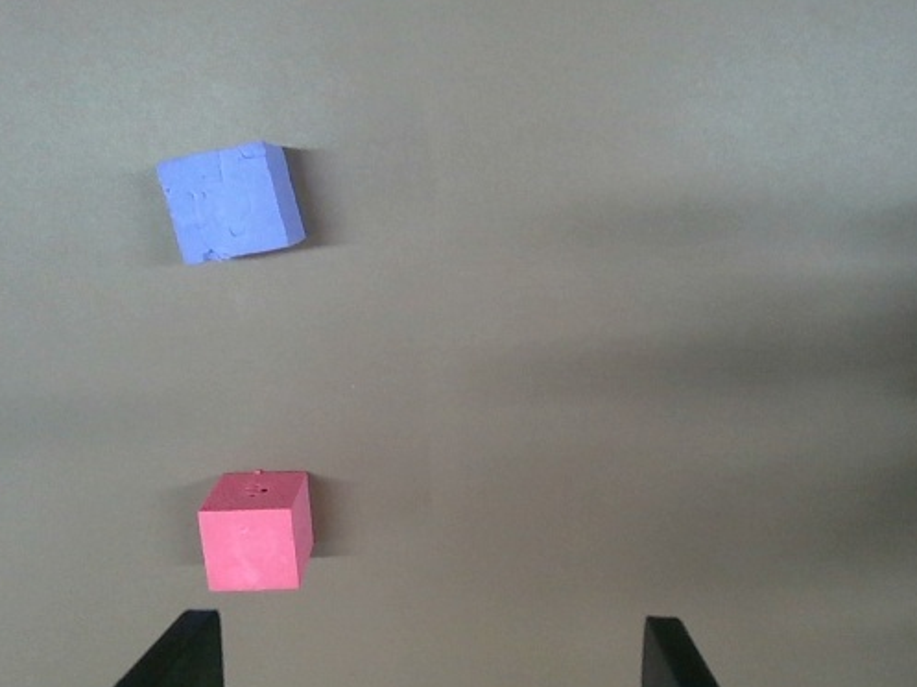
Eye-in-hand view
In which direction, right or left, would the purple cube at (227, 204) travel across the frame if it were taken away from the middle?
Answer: Left.
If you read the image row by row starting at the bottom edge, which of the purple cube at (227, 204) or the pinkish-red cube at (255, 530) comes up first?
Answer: The pinkish-red cube.
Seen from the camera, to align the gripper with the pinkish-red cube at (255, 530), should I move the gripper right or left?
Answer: Left.
